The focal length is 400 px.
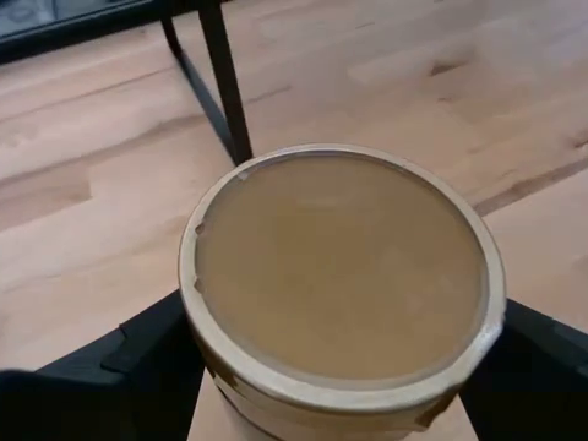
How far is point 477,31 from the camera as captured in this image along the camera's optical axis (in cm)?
36.4

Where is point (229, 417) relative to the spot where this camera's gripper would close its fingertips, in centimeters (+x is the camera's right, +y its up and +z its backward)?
(-3.6, -7.0, -6.9)

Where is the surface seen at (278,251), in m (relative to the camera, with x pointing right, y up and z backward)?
(-0.003, -0.006, -0.074)

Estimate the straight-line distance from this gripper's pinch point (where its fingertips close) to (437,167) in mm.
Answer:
187

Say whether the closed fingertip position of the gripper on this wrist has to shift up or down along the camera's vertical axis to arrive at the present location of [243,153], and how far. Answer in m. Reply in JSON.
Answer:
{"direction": "up", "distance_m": 0.063}

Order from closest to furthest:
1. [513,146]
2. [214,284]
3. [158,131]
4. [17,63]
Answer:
[214,284], [513,146], [158,131], [17,63]

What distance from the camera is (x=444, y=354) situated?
0.200 feet

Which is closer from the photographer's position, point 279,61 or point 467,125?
point 467,125

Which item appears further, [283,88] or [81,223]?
[283,88]

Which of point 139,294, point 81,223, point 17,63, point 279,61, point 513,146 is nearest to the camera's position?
point 139,294

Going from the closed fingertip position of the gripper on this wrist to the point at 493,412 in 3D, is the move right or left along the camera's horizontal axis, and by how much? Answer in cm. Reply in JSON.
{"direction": "right", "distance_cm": 3.0}

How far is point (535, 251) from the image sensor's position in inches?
8.74

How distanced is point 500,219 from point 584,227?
4.5 cm

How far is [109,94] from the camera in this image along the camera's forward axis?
13.44 inches

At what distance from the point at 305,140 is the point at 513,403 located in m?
0.240

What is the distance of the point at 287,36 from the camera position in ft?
1.250

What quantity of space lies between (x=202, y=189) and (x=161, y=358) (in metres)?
0.206

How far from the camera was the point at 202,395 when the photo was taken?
0.604 ft

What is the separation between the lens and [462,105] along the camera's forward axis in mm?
301

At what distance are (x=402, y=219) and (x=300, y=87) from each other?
0.274m

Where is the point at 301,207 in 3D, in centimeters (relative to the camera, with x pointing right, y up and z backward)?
(0.1, 0.3, -8.0)

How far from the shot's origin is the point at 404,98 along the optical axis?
0.311 m

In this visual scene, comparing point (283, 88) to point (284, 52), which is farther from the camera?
point (284, 52)

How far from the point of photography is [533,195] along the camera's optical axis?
246 mm

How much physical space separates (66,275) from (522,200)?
0.278 meters

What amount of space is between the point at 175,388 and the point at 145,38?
0.412m

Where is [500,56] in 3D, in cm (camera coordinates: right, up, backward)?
(17.2, 13.7, -33.7)
